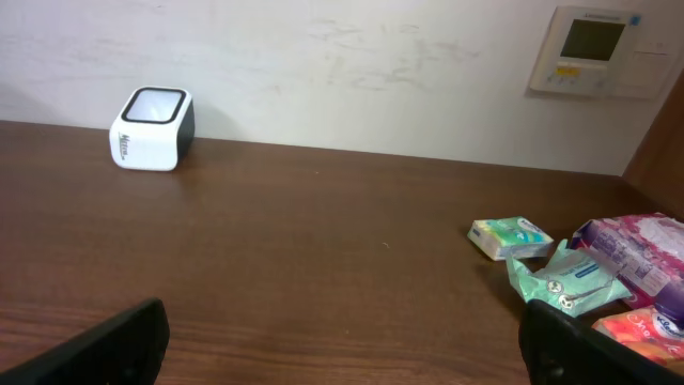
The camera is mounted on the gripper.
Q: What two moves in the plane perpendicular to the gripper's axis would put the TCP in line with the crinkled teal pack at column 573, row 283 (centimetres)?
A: 21.1 to the right and 13.4 down
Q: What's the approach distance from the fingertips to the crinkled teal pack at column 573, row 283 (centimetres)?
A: 17.7
